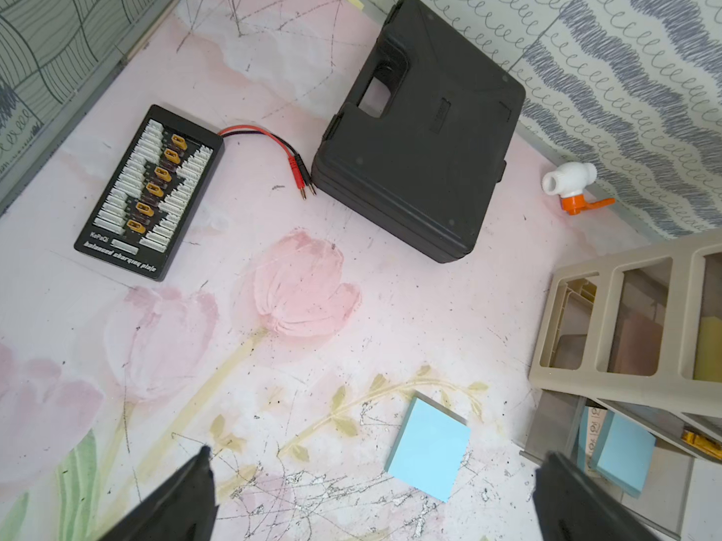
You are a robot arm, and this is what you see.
Measured point to point, the orange lever at 576,204 and the black charging board at 133,231 are 53.4 centimetres apart.
Seen from the camera, the black charging board at 133,231 lies at a depth of 29.6 centimetres.
The length of the black charging board at 133,231 is about 14.1 centimetres.
Of the black case at 410,165 and the orange lever, nearest the camera position is the black case.
